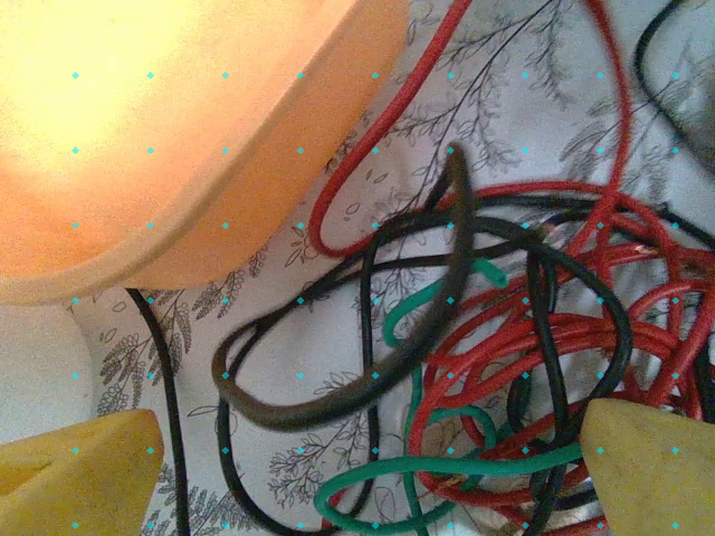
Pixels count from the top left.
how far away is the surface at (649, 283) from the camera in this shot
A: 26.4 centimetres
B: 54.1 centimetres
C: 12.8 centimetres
C
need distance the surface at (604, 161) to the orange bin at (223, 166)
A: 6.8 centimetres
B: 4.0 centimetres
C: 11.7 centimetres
C
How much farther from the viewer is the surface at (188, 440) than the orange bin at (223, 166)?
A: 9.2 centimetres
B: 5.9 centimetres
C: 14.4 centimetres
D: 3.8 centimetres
B
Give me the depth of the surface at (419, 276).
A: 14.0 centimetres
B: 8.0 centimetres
A
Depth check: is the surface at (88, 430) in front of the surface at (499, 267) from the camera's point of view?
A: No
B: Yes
B
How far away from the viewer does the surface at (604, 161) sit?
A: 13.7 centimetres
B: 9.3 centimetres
A
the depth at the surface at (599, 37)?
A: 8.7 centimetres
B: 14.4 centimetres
B
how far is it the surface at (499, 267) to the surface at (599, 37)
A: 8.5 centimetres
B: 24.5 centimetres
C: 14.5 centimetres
A
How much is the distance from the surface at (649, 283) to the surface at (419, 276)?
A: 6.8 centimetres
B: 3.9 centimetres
A
